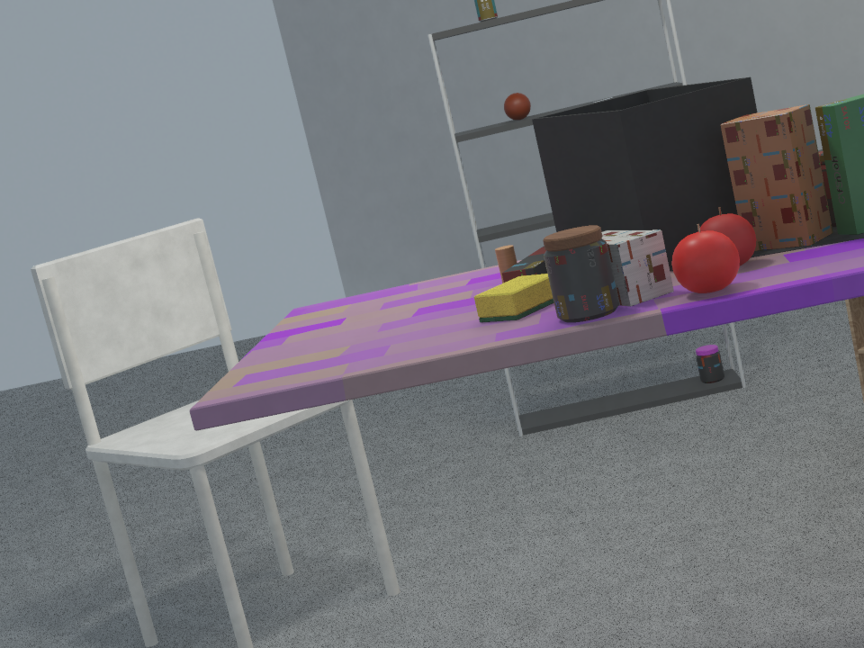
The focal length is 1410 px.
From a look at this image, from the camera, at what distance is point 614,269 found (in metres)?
1.711

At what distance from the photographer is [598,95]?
5.706 metres

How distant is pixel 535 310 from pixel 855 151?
455 millimetres

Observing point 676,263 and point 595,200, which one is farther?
point 595,200

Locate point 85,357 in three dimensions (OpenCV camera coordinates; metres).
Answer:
(-0.724, 0.071, 2.950)

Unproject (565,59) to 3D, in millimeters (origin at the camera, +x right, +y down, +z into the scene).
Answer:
(548, -1083, 5777)

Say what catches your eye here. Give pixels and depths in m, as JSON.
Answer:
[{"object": "box", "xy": [778, 177], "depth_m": 1.812}]

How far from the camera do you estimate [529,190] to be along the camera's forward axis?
6135 millimetres

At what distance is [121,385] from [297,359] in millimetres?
4577

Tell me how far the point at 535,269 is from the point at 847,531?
1167mm

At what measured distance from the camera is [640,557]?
9.444ft

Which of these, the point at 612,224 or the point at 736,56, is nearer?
the point at 612,224

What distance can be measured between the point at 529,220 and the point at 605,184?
2027 millimetres

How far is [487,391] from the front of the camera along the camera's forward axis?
180.19 inches

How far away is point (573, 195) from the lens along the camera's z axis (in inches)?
80.95

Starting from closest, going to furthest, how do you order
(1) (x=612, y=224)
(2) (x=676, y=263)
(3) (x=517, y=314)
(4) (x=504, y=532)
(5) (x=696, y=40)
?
(2) (x=676, y=263) < (3) (x=517, y=314) < (1) (x=612, y=224) < (4) (x=504, y=532) < (5) (x=696, y=40)

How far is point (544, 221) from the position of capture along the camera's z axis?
3858 millimetres

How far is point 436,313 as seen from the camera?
1966mm
